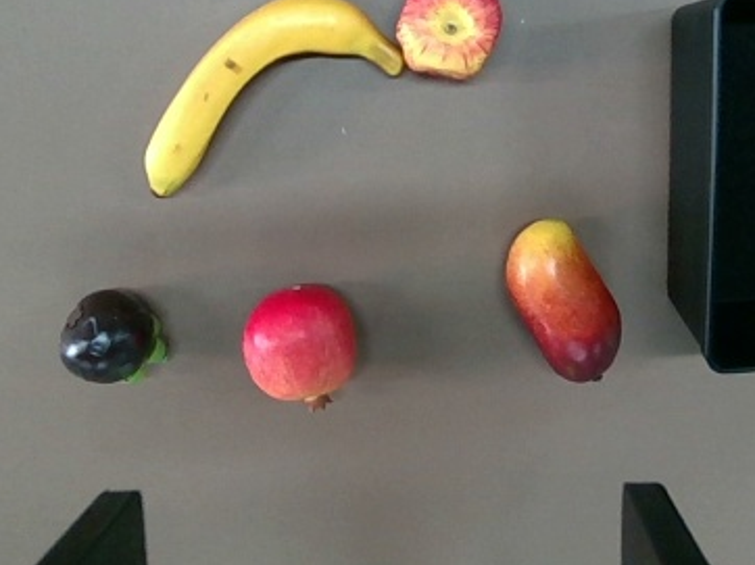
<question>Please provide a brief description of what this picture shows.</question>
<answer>The picture shows several pieces of realistic-looking produce spread out on a grey surface, with part of a dark container at the right and two dark gripper fingers at the bottom.</answer>
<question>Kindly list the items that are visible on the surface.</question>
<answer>A banana, a red and yellow apple-like fruit, a dark purple eggplant-like item, a pomegranate, a mango and a dark container</answer>
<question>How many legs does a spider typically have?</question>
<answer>Eight legs</answer>
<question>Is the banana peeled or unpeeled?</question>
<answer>The banana is unpeeled.</answer>
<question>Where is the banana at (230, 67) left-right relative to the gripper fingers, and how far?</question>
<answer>123 millimeters left.</answer>
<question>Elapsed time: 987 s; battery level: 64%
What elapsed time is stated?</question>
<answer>The stated elapsed time is 987 s.</answer>
